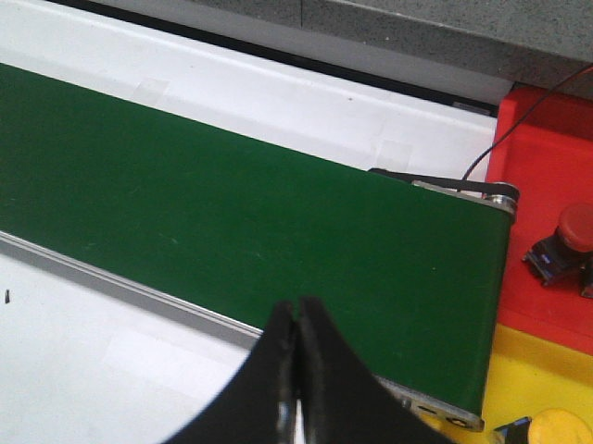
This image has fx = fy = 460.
If y grows downward from the top of the photo, does the yellow button @ (554, 425) have a smaller y than the red button @ (575, 224)? no
If someone slid the red button @ (575, 224) farther out on the gripper's same side, would it move left or right as seen by the camera? right
If this photo were printed on thin paper and viewed from the printed side, on which side would the red tray @ (547, 157) be: right or left? right
